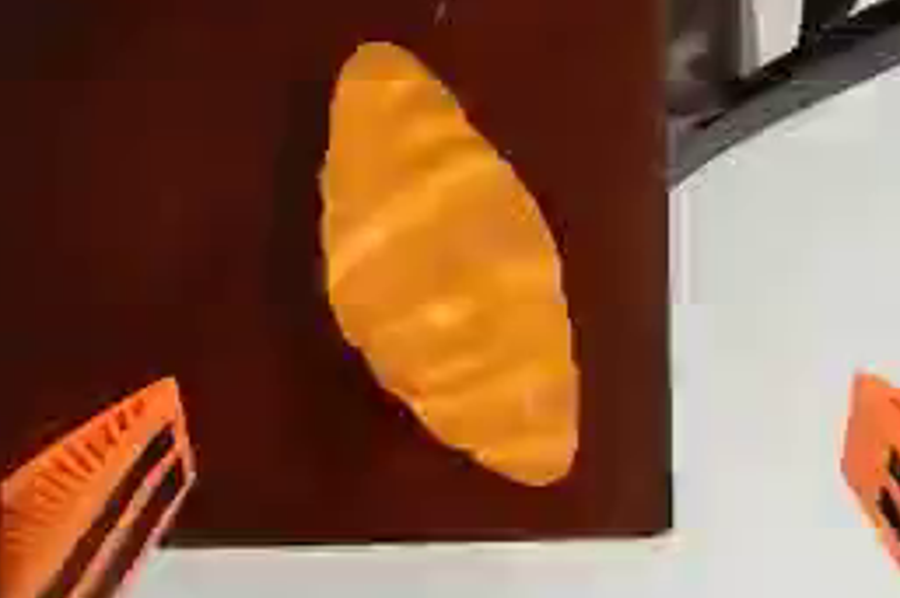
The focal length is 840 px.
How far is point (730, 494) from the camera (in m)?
1.005
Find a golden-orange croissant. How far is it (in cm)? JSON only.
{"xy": [439, 253], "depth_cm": 22.9}
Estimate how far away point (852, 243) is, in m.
1.094
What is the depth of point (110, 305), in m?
0.252
